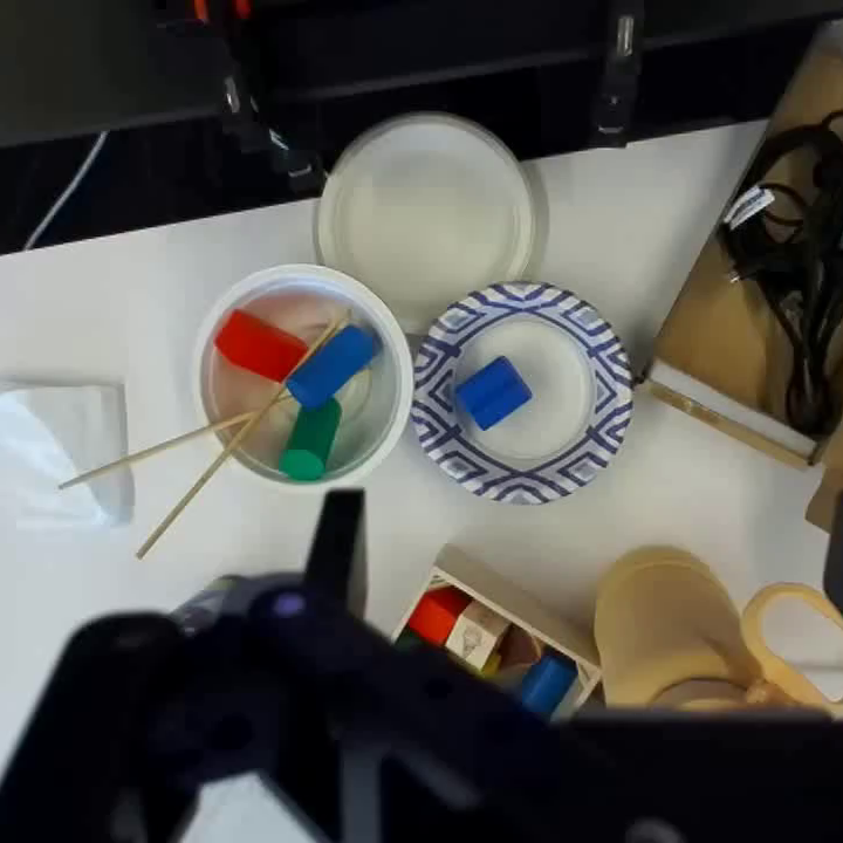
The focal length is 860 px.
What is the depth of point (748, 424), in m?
0.570
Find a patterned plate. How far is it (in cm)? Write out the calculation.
Location: (525, 460)
Edges: (515, 502), (529, 284)
Span in the image = √((529 − 515)² + (502 − 284)²) = 218 px
True span ≈ 15.1 cm
Depth = focal length × true span / span in the image = 860 × 15.1 / 218 = 59.6 cm
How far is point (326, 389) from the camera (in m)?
0.597
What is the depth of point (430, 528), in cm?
65.0
